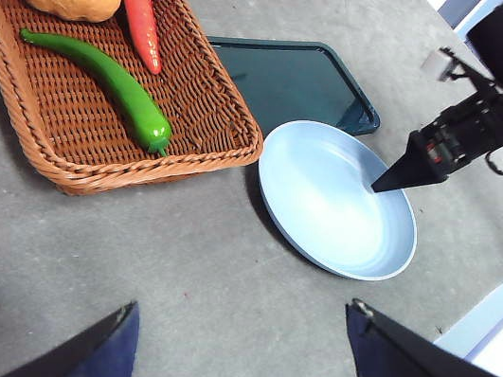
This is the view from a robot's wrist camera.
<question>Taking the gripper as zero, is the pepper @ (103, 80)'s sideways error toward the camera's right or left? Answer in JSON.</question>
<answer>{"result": "left"}</answer>
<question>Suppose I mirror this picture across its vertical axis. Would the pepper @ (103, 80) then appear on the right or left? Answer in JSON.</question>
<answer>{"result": "right"}</answer>
